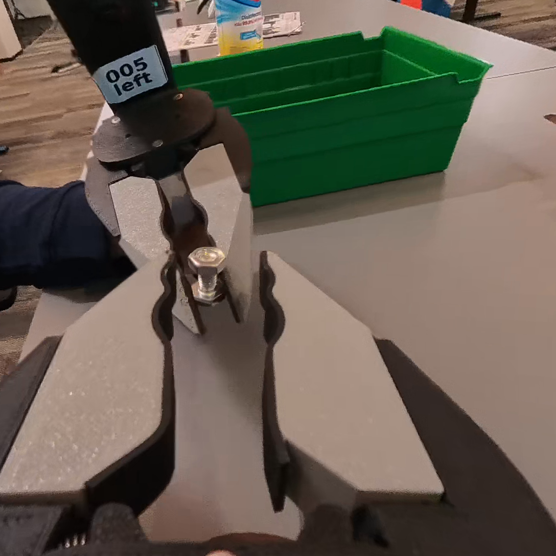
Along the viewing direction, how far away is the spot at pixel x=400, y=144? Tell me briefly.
That's 0.431 m.

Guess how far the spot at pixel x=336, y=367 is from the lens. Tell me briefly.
I'd say 0.088 m.

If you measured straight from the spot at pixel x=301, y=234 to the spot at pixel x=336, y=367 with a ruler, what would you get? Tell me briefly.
They're about 0.314 m apart.

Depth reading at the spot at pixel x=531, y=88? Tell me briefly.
It's 0.638 m away.

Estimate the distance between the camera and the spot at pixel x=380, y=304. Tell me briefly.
It's roughly 0.324 m from the lens.

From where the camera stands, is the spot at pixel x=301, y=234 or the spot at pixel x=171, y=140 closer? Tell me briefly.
That's the spot at pixel x=171, y=140.

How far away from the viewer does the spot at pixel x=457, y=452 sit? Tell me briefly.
It's about 0.073 m away.

